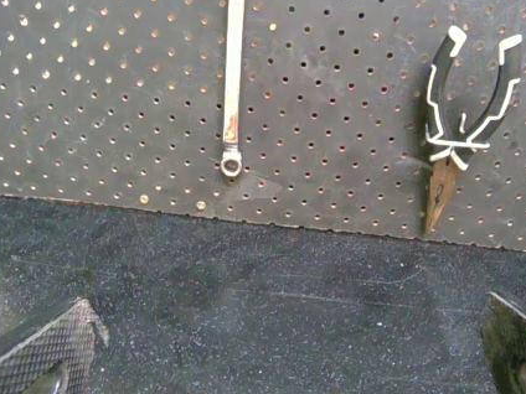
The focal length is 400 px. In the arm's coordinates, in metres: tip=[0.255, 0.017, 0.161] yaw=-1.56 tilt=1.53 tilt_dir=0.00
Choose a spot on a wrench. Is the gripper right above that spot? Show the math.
Wrench: at (233, 60)
Going straight down, the gripper lands: below the image
Offset right in the image ≈ -0.049 m
Offset up in the image ≈ 0.244 m
Image right, in the arm's axes = (cos(yaw), sin(yaw)) = (cos(-1.56), sin(-1.56)) = (0.011, -1.000)
Image up, in the arm's axes = (-sin(yaw), cos(yaw)) = (1.000, 0.011)
Move = offset right · image right + offset up · image up = -0.049 · (0.011, -1.000) + 0.244 · (1.000, 0.011) = (0.243, 0.052) m
New position = tip + move = (0.255, 0.017) + (0.243, 0.052) = (0.498, 0.069) m
Length of the move = √(0.243² + 0.052²) = 0.249 m
Lined up (within 0.02 m)? 0.249 ≥ 0.02, so no
